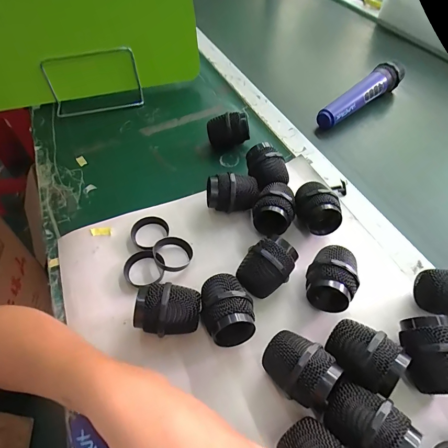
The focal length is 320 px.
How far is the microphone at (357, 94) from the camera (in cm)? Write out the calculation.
Edge pixels: (319, 128), (401, 65)
Actual span across the line of sight ≈ 17.2 cm
Apparent span = √((401 − 319)² + (128 − 65)²) = 103 px
Distance = focal length × actual span ÷ apparent span = 320 × 17.2 ÷ 103 = 53.4 cm
